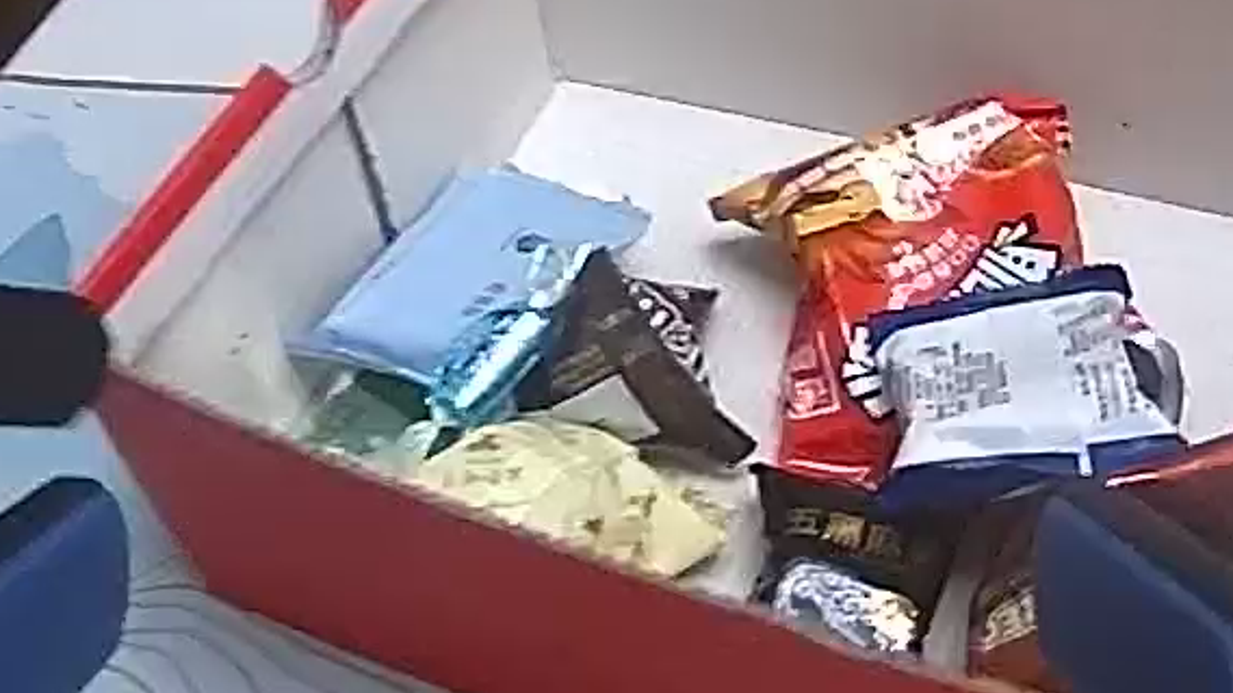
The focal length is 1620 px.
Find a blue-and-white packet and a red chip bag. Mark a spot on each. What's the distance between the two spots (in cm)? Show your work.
Blue-and-white packet: at (1026, 371), depth ~ 34.1 cm
Red chip bag: at (915, 254), depth ~ 40.2 cm
Offset across the image ~ 2.5 cm
Depth offset = 40.2 - 34.1 = 6.1 cm
Distance = sqrt(offset across the image**2 + depth offset**2) = sqrt(2.5**2 + 6.1**2) = 6.6 cm
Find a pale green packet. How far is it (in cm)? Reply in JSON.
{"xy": [592, 494], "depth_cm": 35.1}
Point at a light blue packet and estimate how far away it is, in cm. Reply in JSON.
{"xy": [469, 278], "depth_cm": 40.6}
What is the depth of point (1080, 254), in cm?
39.7
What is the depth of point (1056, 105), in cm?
42.4
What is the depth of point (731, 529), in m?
0.385
